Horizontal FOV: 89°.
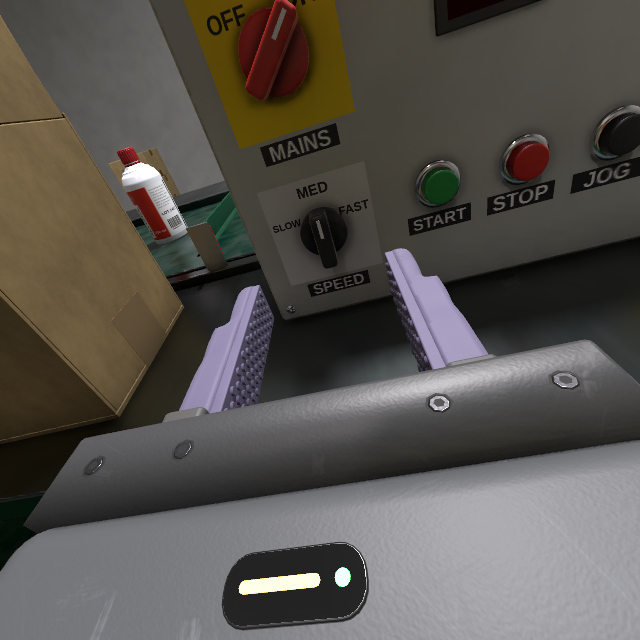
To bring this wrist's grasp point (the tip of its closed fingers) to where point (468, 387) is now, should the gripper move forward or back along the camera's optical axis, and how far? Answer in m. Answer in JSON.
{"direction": "back", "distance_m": 0.093}

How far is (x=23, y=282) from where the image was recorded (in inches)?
7.98

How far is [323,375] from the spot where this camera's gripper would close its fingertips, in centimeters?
9.2

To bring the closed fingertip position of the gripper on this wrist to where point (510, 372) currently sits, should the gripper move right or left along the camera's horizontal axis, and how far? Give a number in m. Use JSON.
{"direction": "right", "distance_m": 0.032}

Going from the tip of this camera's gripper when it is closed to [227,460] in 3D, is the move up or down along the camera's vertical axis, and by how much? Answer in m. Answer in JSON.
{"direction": "down", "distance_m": 0.041}

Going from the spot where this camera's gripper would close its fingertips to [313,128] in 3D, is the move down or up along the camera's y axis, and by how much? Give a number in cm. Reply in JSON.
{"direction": "up", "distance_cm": 10.3}

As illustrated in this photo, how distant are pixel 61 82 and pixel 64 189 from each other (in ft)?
16.639

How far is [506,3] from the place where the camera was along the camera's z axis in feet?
0.554

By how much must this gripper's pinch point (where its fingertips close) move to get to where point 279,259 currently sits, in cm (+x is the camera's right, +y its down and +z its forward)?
(-3.4, -3.2, 10.0)

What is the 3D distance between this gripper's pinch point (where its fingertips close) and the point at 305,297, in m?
0.121

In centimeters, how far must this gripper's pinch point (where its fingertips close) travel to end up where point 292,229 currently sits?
10.3

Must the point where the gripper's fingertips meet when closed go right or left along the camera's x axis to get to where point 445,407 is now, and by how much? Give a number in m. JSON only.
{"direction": "right", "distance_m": 0.019}

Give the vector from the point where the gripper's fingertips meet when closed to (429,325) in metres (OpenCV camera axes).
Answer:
(0.029, 0.017, -0.058)

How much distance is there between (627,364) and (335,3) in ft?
0.794

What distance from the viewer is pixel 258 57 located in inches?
6.36

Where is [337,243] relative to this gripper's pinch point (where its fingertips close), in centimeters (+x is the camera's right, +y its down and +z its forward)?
(1.0, -4.0, 8.3)

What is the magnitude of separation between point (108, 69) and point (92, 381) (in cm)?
490.5

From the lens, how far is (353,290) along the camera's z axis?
0.268 meters

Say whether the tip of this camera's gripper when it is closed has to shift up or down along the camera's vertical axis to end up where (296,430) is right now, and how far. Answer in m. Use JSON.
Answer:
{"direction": "down", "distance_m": 0.036}

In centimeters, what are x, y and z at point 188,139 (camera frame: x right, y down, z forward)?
(-161.3, -221.4, 400.6)
